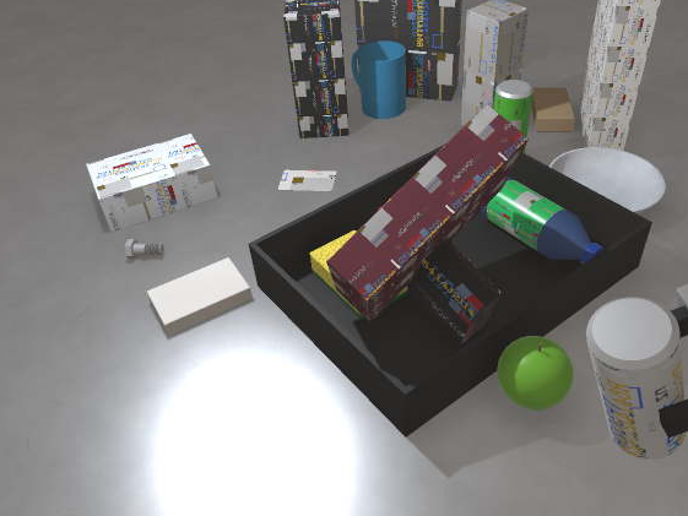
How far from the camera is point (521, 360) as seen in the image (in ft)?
2.22

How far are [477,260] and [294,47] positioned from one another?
44.5cm

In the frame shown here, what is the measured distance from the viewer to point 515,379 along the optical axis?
2.220 feet

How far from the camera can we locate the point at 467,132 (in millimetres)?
675

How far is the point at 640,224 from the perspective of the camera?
0.81 m

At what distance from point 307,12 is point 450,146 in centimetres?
45.7

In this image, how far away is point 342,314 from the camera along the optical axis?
0.83 metres

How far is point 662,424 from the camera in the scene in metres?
0.43

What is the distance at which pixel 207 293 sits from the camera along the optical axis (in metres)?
0.85

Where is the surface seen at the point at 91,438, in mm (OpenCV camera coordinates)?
(-274, 195, 728)

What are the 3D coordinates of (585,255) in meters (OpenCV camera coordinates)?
(0.301, -0.003, 0.823)

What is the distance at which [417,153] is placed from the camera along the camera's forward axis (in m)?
1.09

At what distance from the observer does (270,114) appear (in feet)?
4.00

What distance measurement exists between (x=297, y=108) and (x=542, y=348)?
61.7 cm

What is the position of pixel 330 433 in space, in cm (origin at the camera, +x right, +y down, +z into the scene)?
(-1.4, 18.7, 71.0)
